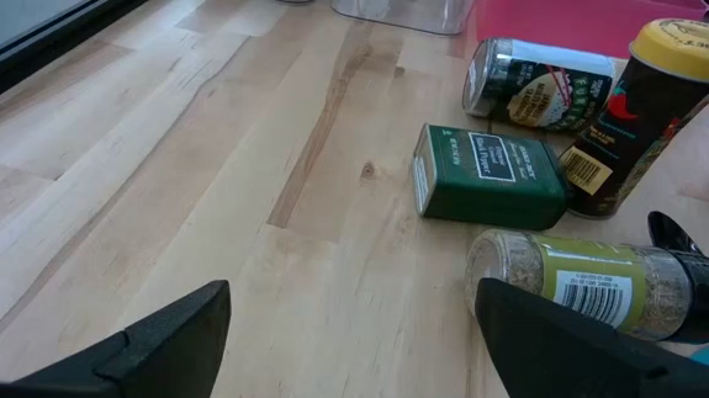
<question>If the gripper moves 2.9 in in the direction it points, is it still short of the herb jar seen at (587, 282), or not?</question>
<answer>No</answer>
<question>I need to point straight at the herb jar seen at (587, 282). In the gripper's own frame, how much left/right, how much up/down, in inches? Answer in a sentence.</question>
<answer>It's 4.2 in to the right and 1.0 in down in the gripper's frame.</answer>
